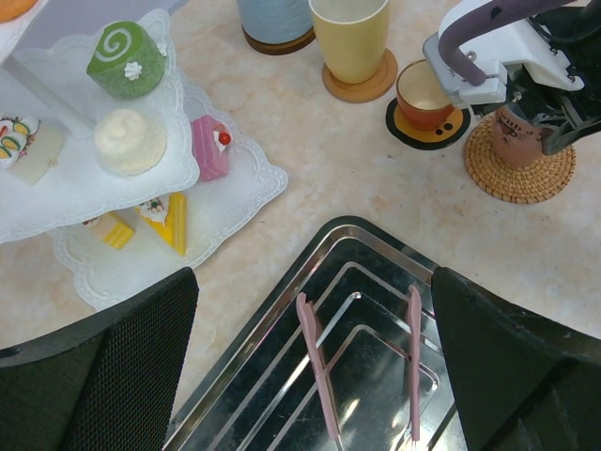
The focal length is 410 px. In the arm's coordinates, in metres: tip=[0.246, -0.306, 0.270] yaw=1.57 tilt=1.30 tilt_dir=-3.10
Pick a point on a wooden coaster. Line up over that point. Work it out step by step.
Wooden coaster: pixel (527, 185)
Where the gripper would land: (359, 357)
Offset right in the picture ≈ 0.177 m
Offset up in the picture ≈ 0.160 m
Picture right, in the arm's axes = (cos(yaw), sin(yaw)) = (cos(1.57), sin(1.57)) = (0.001, 1.000)
Picture up, in the arm's axes = (-sin(yaw), cos(yaw)) = (-1.000, 0.001)
Move = offset right × picture right + offset up × picture up = 0.177 × (0.001, 1.000) + 0.160 × (-1.000, 0.001) = (-0.160, 0.177) m
Target = tip + move = (0.246, -0.306) + (-0.160, 0.177) = (0.086, -0.129) m
Length of the move = √((-0.160)² + 0.177²) = 0.239 m
Lined up to begin with (within 0.02 m)? 0.239 ≥ 0.02, so no
